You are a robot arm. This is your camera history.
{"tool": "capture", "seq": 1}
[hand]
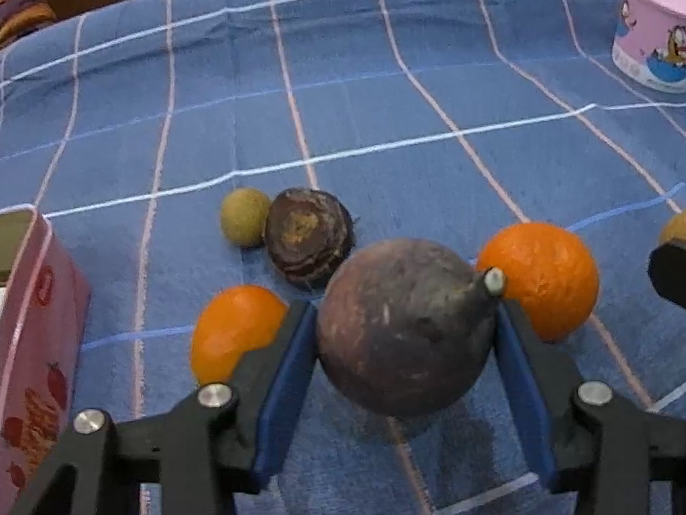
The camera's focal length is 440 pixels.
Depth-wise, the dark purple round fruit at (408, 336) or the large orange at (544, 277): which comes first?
The dark purple round fruit is the nearer one.
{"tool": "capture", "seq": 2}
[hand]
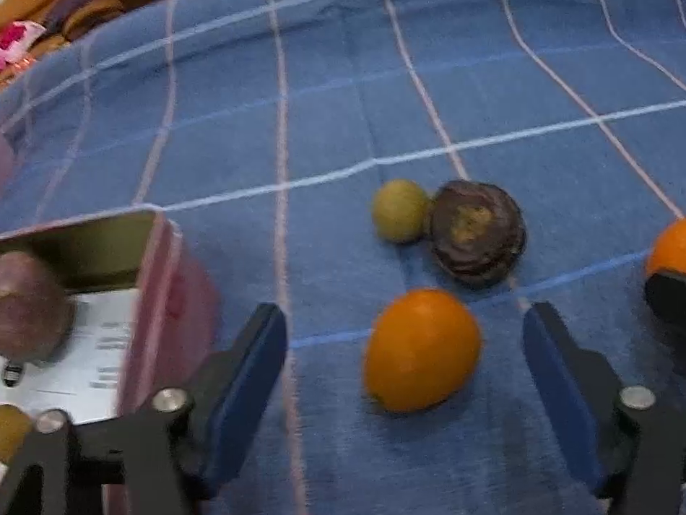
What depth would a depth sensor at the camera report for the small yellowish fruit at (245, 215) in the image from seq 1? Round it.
Approximately 7 inches.
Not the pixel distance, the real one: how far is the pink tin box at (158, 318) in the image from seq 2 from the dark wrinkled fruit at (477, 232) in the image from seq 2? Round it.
approx 4 inches
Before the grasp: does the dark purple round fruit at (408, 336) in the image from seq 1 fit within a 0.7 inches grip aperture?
no
